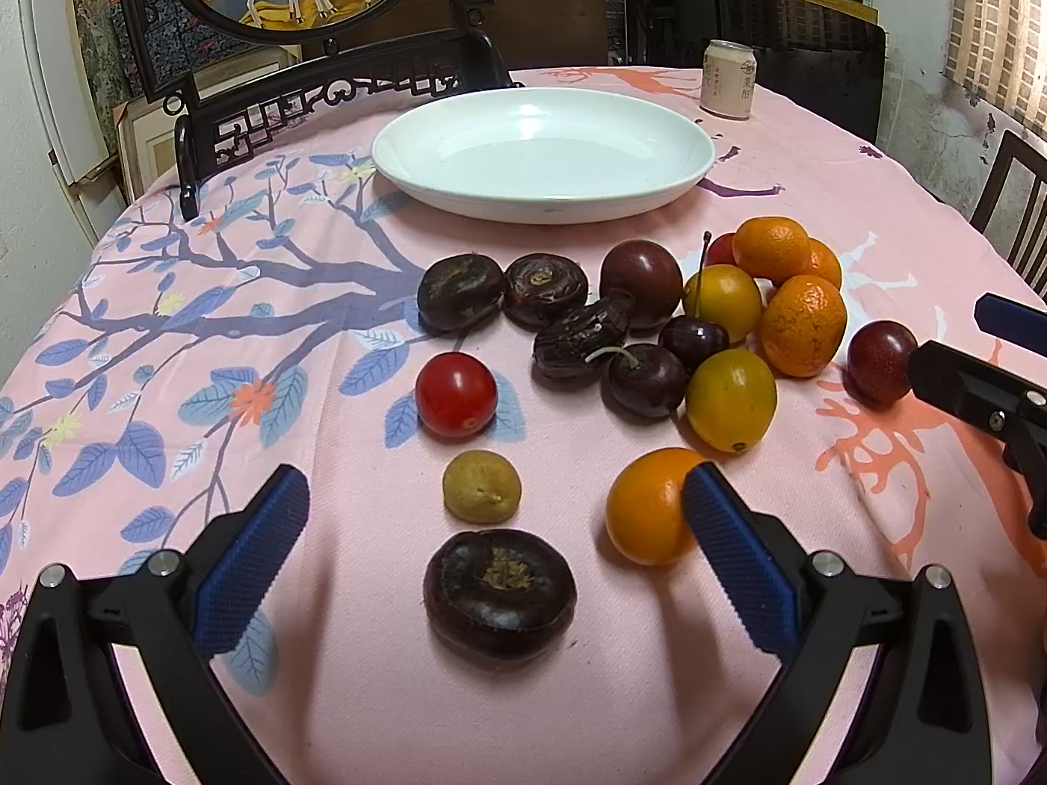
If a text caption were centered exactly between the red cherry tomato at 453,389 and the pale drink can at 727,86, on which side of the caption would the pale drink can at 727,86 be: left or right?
right
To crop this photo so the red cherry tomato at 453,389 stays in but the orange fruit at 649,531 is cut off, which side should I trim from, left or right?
right
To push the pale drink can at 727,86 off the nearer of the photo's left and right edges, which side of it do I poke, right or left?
left
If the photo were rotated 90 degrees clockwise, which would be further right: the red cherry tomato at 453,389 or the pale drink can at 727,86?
the pale drink can
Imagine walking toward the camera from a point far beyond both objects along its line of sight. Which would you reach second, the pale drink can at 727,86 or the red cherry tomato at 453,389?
the red cherry tomato
